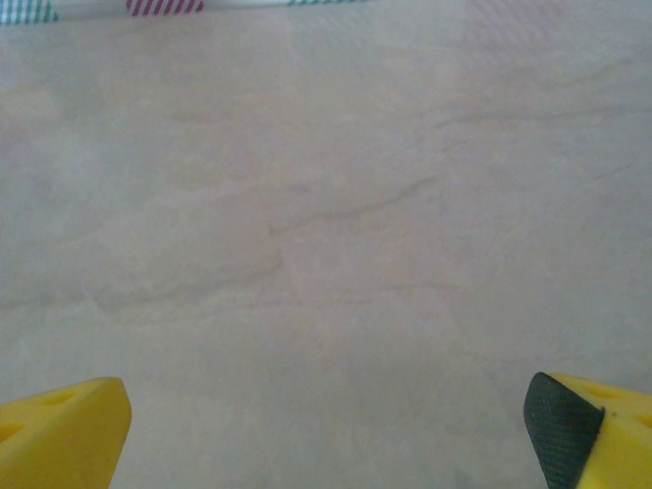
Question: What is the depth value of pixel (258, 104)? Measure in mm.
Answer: 287 millimeters

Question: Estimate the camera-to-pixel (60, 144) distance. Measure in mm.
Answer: 286 millimeters

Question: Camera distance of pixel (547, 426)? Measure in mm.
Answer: 86 millimeters

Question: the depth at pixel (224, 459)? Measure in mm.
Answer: 144 millimeters

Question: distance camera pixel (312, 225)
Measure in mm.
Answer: 209 millimeters

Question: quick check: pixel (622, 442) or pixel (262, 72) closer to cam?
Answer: pixel (622, 442)

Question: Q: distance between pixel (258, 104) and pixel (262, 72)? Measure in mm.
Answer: 44 millimeters

